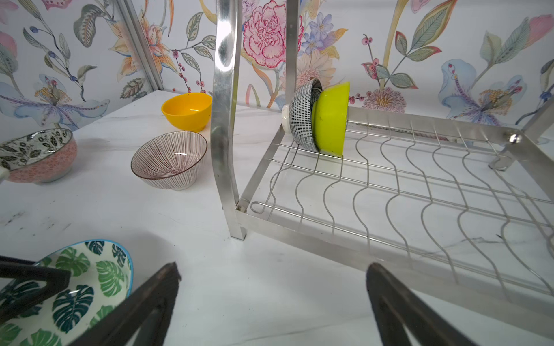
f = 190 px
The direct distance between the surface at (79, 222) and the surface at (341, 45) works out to 571 mm.
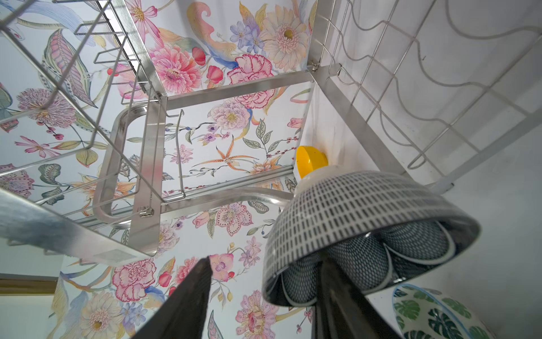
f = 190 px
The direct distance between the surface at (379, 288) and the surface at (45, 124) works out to 691 mm.
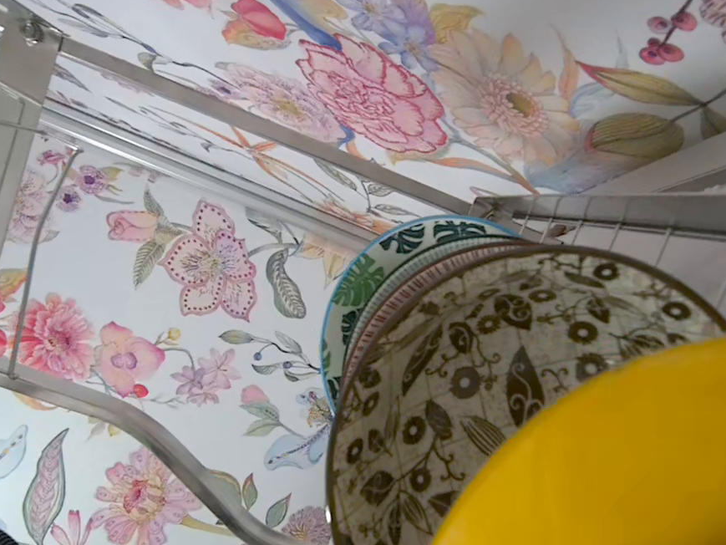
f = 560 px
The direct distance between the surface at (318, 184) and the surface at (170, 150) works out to 260 mm.
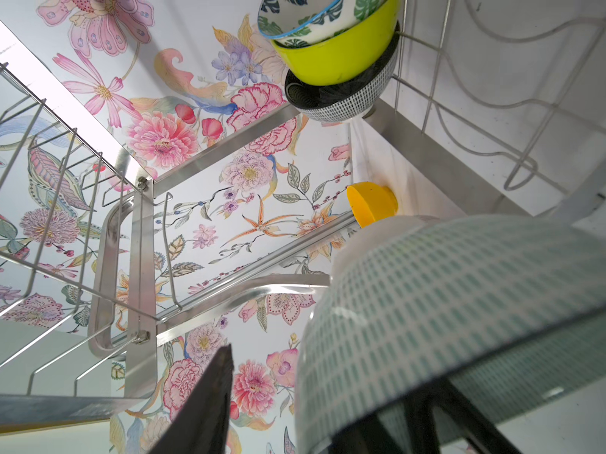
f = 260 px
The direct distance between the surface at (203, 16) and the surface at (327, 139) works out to 330 mm.
